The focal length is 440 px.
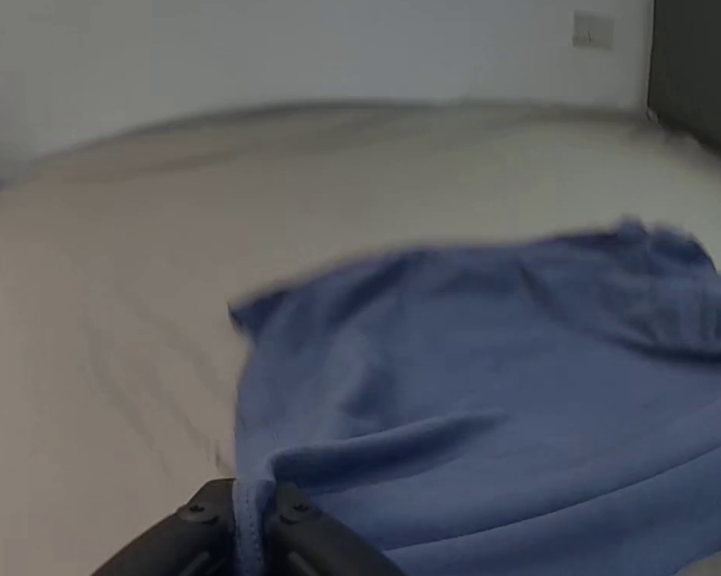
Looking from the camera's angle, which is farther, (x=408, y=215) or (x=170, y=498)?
(x=408, y=215)

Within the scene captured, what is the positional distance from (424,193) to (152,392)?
498 mm

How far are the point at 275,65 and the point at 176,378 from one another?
37.59 inches

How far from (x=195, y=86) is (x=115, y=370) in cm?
92.6

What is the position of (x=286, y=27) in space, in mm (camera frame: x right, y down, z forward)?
(-156, -674, 989)

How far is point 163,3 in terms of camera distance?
0.874m

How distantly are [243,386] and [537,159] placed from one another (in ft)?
2.418

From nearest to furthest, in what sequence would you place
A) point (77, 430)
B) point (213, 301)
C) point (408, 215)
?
point (77, 430), point (213, 301), point (408, 215)

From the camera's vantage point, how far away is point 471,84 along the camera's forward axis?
1177 millimetres

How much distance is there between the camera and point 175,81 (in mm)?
998

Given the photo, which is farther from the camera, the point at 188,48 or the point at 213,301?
the point at 188,48

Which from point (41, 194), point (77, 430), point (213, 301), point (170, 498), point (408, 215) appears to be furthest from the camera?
point (41, 194)

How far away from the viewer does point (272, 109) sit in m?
1.064

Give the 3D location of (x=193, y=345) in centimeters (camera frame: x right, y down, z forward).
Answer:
(-15.9, 5.6, 39.3)

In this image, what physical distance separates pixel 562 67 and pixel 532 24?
0.171 metres

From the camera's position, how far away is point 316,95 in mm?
1110

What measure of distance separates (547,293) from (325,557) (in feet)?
1.235

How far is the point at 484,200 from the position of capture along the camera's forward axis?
65.8 centimetres

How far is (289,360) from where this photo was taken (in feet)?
1.120

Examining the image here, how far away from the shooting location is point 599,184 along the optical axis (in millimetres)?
734

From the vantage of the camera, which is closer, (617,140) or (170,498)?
(170,498)

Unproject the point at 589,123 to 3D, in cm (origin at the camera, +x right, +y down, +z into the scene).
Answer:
(65.9, -44.4, 108.3)

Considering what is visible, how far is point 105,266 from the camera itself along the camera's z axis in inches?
19.98
